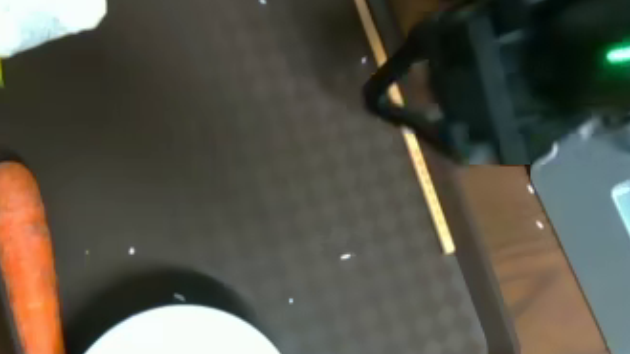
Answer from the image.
Operator: So how far away from us is the carrot at (22, 274) in this picture?
Robot: 30.8 cm.
Operator: Checking: how far is point (569, 110) from my camera right now?
Robot: 25.0 cm.
Operator: Guess how far point (462, 343) is from the lens.
Robot: 39.8 cm.
Operator: how far apart the carrot at (22, 274) and point (282, 217)
Robot: 15.3 cm.
Operator: Tell me the distance from the viewpoint to point (190, 2).
Robot: 41.0 cm.
Operator: Is point (200, 146) less than 90 cm from the camera? Reply YES or NO.
Robot: YES.
Operator: What depth does the camera see point (115, 79) at?
Robot: 37.8 cm.
Operator: Report the depth value at point (282, 217).
Robot: 38.5 cm.
